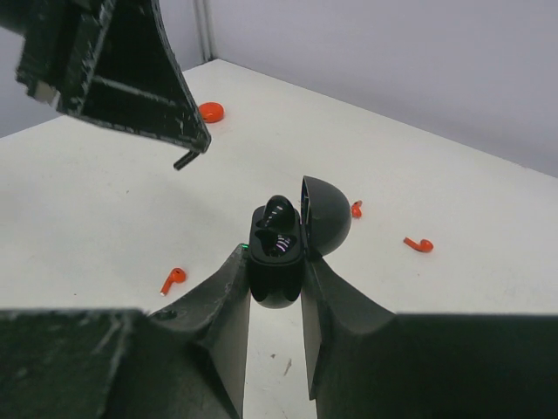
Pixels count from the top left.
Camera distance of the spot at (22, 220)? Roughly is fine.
About 42 cm.
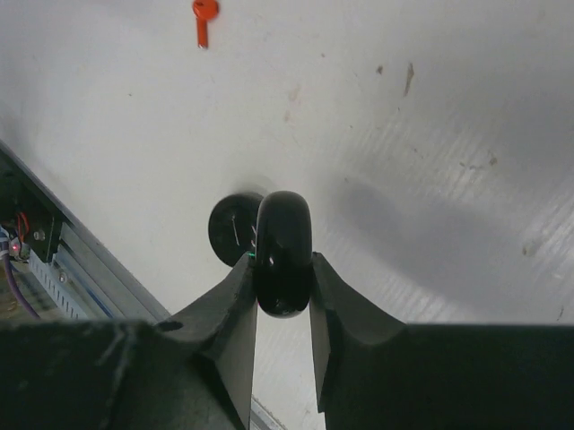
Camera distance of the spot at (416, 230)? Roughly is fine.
About 18 cm.
